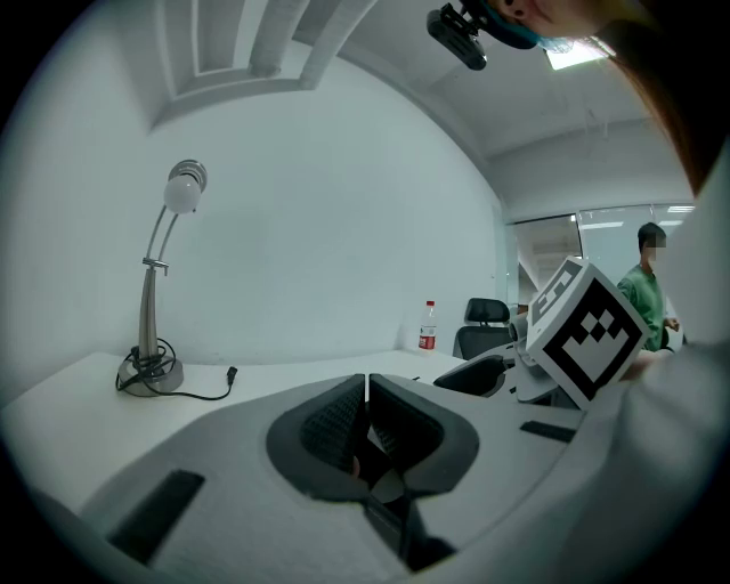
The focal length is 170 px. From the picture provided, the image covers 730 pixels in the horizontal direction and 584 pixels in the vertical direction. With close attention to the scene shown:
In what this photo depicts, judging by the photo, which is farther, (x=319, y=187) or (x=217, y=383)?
(x=319, y=187)

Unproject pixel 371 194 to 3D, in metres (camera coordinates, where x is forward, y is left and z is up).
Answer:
(0.650, -0.024, 0.396)

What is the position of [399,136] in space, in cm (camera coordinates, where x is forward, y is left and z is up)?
(75.8, -19.1, 86.4)

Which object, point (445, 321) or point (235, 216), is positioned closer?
point (235, 216)

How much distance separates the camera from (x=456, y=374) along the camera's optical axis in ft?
0.585

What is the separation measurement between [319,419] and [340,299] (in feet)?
1.736

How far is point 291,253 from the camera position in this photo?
0.494 meters

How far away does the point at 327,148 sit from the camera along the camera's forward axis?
54.4 cm

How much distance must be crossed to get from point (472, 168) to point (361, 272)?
1.698 m

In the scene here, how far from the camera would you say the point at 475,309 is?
1.094 metres

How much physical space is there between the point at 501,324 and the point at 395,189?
1297 millimetres

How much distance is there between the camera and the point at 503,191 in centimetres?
198.0

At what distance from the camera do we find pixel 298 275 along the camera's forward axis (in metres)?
0.507

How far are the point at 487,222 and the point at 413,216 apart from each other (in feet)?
3.781

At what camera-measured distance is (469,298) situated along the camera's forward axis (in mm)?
1120

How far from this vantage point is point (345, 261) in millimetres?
591

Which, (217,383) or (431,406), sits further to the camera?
(217,383)
